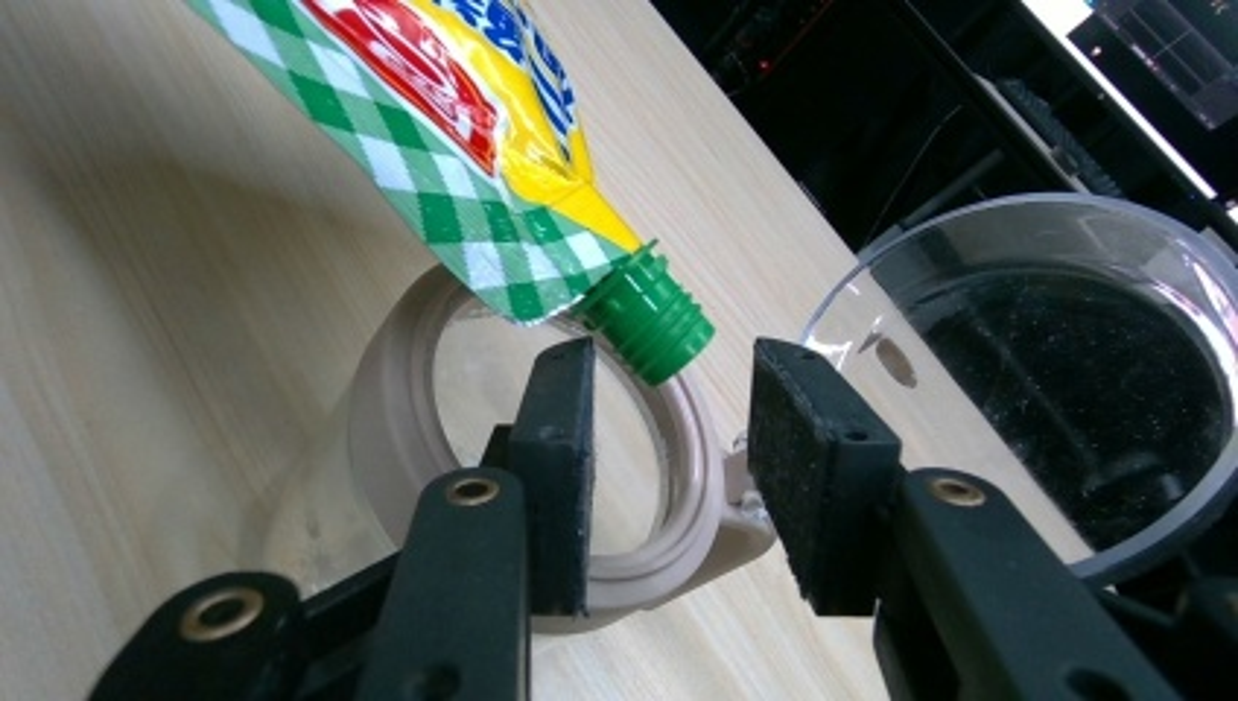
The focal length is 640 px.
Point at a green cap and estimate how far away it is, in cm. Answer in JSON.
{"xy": [637, 308], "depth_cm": 10.2}
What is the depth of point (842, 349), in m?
0.151
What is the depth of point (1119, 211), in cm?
11.4
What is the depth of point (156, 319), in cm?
18.1
